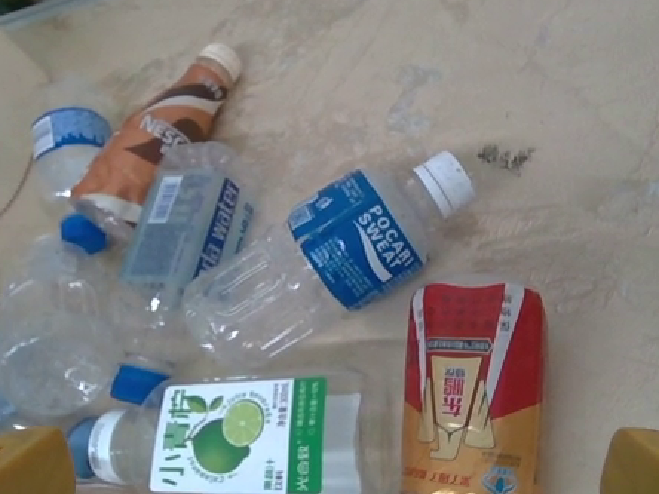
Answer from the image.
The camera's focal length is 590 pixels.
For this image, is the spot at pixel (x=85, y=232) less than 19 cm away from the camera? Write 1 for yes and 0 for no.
0
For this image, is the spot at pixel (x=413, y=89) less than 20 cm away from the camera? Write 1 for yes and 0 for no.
0
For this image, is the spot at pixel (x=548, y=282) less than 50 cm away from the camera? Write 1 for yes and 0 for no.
1
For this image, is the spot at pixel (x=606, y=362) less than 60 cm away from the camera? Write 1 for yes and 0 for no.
1
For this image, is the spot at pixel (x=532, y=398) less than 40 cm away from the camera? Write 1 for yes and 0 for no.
1
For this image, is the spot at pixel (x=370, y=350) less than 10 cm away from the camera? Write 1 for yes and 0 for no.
0
